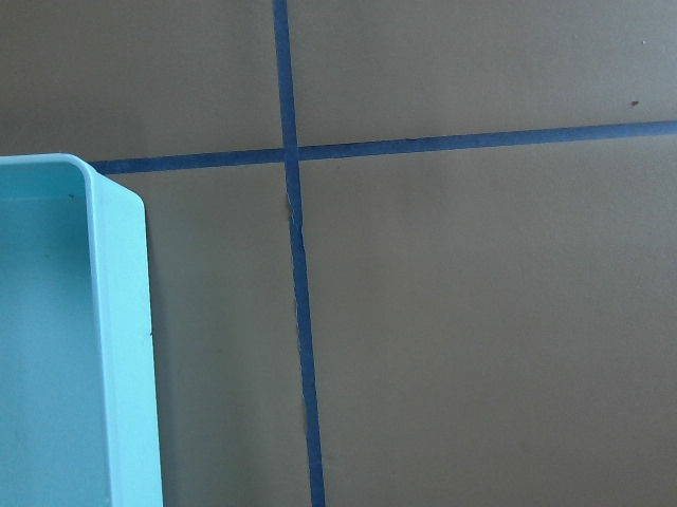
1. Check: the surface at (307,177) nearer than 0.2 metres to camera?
No.
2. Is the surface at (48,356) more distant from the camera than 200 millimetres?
Yes.
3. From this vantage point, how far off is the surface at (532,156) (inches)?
Close to 14.4 inches.
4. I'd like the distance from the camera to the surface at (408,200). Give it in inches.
The surface at (408,200) sits about 14.3 inches away.
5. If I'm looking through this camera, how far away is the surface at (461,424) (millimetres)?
Close to 369 millimetres.
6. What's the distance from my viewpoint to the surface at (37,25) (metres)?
Looks like 0.347 metres.
